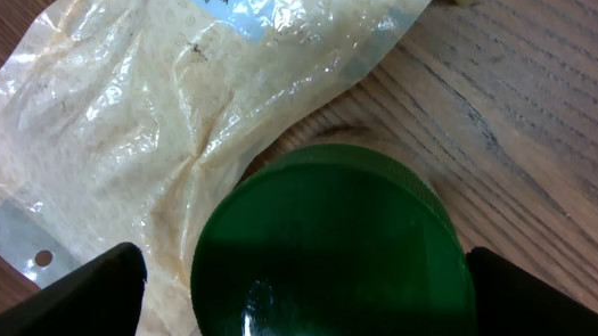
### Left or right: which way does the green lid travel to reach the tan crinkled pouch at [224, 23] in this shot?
Left.

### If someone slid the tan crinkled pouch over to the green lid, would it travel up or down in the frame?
Down.

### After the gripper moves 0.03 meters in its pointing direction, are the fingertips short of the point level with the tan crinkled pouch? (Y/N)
Y.

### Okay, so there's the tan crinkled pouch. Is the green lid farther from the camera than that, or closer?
Closer.

